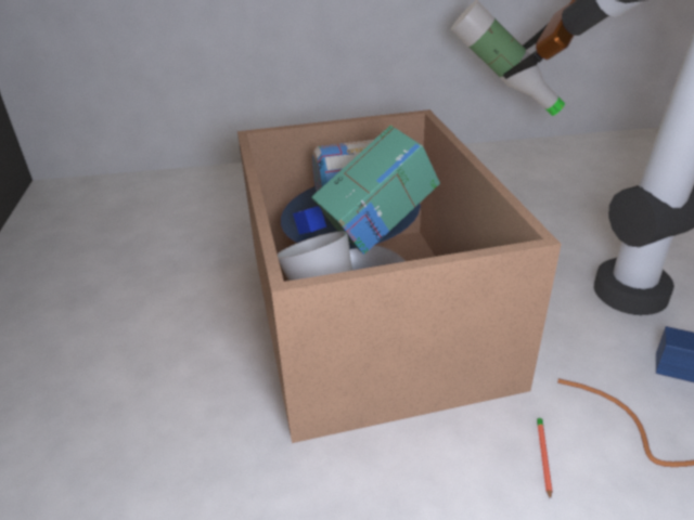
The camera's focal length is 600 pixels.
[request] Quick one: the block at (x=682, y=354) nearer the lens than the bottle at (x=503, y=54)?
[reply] Yes
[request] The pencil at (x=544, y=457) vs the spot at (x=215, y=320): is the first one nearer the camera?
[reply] Yes
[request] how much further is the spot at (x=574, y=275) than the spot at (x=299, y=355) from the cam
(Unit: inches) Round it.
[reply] Approximately 12 inches
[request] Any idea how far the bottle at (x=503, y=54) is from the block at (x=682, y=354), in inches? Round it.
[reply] Approximately 21 inches
